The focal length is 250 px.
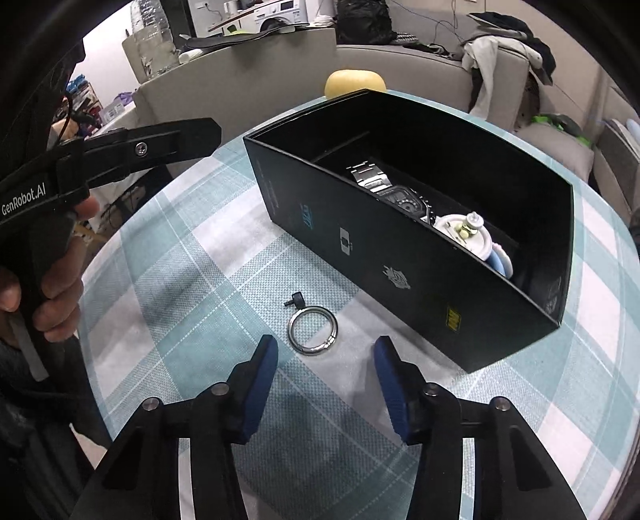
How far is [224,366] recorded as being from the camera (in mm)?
127

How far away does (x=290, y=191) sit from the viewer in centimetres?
12.6

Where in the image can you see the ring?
[314,332]

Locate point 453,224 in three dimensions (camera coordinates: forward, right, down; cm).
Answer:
(14.7, 8.5, -3.5)

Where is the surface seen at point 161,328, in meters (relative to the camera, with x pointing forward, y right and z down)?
(0.142, -0.116, 0.036)

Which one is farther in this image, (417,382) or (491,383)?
(491,383)

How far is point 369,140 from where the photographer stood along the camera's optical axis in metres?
0.19

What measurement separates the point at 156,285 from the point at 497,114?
52.38 inches

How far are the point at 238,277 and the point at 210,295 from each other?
0.02 meters

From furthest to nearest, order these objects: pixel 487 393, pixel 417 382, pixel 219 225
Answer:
pixel 219 225 → pixel 487 393 → pixel 417 382

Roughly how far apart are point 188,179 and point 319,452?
0.943ft

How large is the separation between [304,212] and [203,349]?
102 mm

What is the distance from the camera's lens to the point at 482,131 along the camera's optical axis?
0.12 m

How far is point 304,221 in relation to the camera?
139 mm

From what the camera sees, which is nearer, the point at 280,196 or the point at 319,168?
the point at 319,168

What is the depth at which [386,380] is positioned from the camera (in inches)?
3.67

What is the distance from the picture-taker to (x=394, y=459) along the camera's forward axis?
0.310 ft

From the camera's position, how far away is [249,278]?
0.16 m
